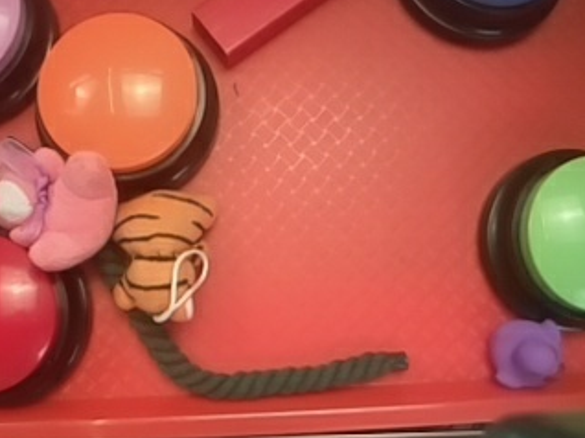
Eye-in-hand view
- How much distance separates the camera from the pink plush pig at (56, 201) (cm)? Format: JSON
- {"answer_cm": 26.1}
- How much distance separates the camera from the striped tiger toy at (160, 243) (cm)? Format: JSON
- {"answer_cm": 27.1}
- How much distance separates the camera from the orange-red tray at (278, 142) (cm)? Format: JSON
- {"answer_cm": 30.6}
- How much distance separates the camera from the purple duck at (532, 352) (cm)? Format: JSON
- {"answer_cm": 28.5}
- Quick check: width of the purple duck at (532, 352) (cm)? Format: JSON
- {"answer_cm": 3.3}
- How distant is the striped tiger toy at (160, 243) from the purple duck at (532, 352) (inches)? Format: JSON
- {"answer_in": 7.2}
